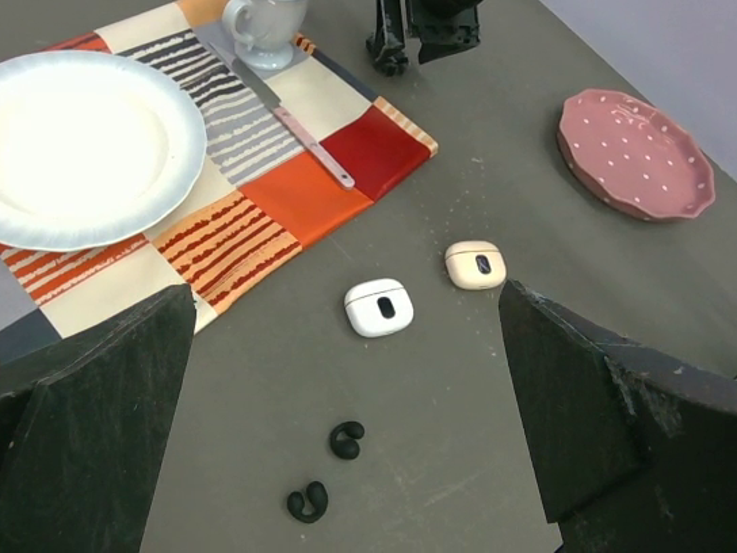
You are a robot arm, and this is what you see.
the black roundish earbud @ column 317, row 498 forward distance from tips along the gripper's pointing direction - 0.006 meters
fingertips → the small white case @ column 378, row 305 - 0.276 meters
the black roundish earbud @ column 317, row 498 L-R distance from jaws - left 0.017 meters
